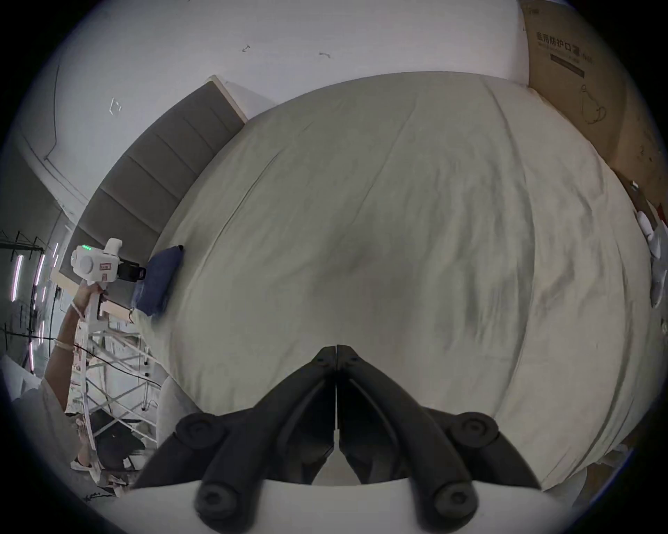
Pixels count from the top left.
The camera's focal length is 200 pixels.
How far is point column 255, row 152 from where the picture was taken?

roughly 49.7 cm

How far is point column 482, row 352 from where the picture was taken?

roughly 13.5 cm

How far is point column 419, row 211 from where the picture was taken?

roughly 21.9 cm

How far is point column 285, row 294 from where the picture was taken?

roughly 23.5 cm

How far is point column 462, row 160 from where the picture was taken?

roughly 23.1 cm

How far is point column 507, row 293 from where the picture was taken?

roughly 14.5 cm

